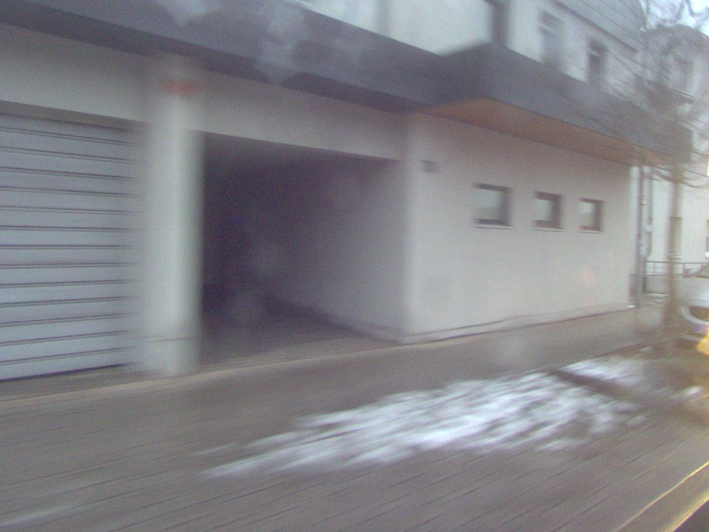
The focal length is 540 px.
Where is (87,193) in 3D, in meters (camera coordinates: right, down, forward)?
(-2.58, -0.68, 5.26)

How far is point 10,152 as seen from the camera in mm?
4832

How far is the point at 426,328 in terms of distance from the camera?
7.49 metres

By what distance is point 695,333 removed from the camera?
7.23m

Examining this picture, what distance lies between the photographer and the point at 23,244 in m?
4.94

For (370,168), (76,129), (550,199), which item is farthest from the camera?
(550,199)

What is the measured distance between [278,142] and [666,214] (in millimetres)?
15736

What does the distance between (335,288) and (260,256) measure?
306cm

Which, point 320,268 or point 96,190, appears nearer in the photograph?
point 96,190

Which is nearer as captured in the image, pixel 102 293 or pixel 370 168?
pixel 102 293

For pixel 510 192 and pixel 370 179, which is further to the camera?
pixel 510 192

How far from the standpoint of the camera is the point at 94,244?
5361 mm

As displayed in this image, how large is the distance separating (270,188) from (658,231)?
1317 cm

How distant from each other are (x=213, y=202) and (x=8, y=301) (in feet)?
28.2

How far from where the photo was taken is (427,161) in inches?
290

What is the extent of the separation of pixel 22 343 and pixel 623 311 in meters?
10.8

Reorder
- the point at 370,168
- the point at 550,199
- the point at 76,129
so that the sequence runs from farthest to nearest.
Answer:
1. the point at 550,199
2. the point at 370,168
3. the point at 76,129

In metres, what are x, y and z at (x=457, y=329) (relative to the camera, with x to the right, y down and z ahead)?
(1.49, 0.88, 7.85)

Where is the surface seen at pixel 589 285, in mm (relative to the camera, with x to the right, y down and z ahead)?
(4677, 361, 10692)

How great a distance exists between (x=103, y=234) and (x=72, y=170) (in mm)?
643

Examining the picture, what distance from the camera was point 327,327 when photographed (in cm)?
819

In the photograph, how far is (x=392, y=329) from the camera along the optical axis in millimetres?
7535

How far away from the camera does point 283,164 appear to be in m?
10.3
